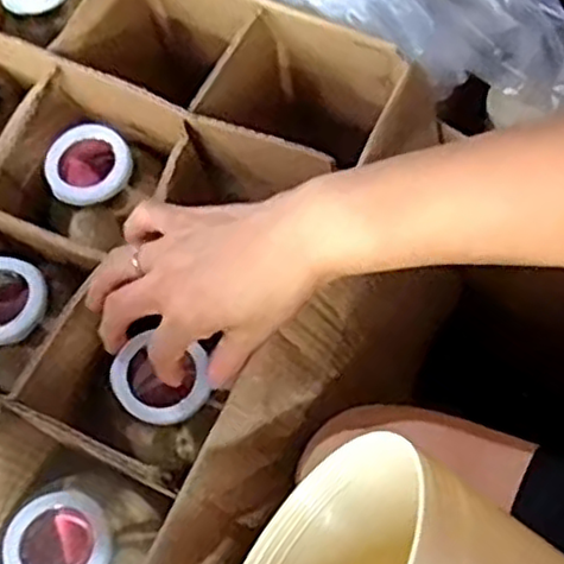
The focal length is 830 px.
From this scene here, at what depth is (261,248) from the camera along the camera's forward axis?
0.419 meters

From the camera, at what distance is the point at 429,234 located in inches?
15.64

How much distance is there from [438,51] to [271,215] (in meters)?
0.244

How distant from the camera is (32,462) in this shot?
511mm

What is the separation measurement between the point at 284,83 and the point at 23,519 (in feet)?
1.271

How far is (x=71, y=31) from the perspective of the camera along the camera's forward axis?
0.628 m

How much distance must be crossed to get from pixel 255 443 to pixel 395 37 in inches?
11.55

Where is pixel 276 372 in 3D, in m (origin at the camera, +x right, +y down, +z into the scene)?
(-0.003, 0.054, 0.496)

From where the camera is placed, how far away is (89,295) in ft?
1.641

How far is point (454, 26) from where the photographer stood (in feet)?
1.951

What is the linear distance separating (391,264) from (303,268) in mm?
44

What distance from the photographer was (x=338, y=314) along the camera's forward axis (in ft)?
1.751

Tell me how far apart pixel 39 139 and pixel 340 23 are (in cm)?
23.5

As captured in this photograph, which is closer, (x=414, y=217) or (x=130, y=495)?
(x=414, y=217)

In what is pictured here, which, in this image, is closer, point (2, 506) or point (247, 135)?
point (2, 506)

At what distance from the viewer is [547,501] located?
41.8 cm

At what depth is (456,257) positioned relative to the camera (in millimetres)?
401

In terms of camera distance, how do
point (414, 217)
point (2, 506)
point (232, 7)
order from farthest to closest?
point (232, 7) > point (2, 506) > point (414, 217)

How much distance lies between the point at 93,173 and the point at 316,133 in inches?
7.53

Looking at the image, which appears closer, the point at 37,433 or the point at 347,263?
the point at 347,263

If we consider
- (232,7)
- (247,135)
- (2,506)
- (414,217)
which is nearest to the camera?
(414,217)

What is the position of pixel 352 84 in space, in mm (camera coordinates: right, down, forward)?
(54, -149, 635)

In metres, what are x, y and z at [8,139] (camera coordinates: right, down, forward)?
(-0.185, -0.097, 0.593)
